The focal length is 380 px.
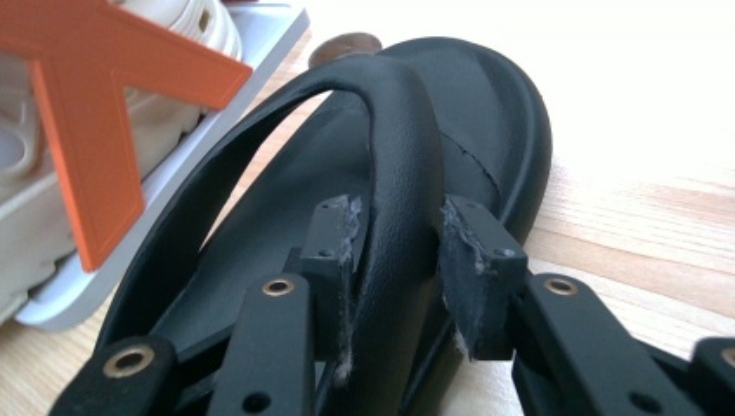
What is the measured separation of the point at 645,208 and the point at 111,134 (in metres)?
0.223

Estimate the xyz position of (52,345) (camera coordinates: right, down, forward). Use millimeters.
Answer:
(-144, 64, 172)

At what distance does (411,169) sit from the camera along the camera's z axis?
96 mm

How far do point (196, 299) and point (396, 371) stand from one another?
0.386 ft

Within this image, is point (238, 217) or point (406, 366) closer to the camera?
point (406, 366)

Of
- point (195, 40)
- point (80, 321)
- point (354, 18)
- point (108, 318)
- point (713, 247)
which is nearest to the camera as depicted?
point (713, 247)

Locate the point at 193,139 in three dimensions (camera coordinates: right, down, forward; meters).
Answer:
(-0.098, -0.039, 0.213)

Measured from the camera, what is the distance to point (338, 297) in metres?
0.072

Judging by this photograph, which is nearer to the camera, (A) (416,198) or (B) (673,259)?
(A) (416,198)

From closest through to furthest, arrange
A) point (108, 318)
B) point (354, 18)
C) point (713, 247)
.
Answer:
point (713, 247), point (108, 318), point (354, 18)

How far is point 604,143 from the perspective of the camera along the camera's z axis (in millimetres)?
164

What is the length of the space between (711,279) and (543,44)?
142 millimetres

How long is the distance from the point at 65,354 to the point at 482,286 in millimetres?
191

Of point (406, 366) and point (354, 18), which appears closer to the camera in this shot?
point (406, 366)

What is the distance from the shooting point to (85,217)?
0.163 metres

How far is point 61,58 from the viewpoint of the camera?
0.143 meters

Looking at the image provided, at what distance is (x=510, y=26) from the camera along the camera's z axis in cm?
22.2

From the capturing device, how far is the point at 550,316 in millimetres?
61

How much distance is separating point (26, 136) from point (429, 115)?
166mm

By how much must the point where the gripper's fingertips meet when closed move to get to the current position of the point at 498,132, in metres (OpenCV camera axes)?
(0.045, -0.037, 0.041)

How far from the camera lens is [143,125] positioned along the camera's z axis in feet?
0.627

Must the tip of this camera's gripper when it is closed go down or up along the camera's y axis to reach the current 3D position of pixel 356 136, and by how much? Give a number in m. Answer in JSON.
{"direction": "up", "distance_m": 0.042}

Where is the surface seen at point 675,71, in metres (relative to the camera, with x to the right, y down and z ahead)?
(0.145, -0.064, 0.176)

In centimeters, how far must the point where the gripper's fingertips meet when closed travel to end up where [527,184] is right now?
5.1

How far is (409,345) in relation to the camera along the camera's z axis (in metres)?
0.085

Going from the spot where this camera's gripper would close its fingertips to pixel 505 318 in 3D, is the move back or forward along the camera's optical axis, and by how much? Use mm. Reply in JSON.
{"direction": "back", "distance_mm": 39}

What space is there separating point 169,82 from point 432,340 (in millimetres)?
174
